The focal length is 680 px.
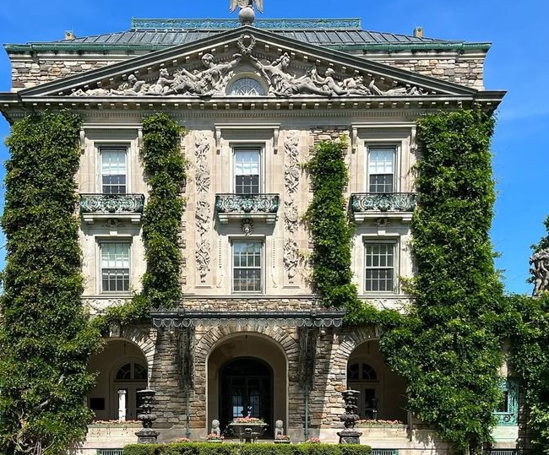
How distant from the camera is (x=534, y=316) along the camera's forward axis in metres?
23.7

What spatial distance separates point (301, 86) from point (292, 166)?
295 cm

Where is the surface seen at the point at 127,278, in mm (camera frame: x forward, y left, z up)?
(24510, 5293, -1860)

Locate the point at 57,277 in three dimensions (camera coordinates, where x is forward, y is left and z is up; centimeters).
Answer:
(2369, 759, -175)

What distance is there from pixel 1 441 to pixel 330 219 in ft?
44.6

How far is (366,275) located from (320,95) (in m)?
6.74

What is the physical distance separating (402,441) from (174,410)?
7844mm

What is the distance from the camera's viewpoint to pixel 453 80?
25609 millimetres

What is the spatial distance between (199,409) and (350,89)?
12610mm

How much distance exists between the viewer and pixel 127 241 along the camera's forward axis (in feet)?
80.6

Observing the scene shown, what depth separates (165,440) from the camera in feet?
76.1

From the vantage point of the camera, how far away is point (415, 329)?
78.0ft

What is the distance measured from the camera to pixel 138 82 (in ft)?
81.2

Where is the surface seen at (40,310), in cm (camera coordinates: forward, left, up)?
(2342, 809, -287)

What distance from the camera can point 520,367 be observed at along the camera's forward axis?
23691 mm

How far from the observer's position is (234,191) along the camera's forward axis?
2493cm

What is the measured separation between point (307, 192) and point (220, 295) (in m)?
4.84

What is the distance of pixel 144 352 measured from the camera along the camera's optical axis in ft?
78.3
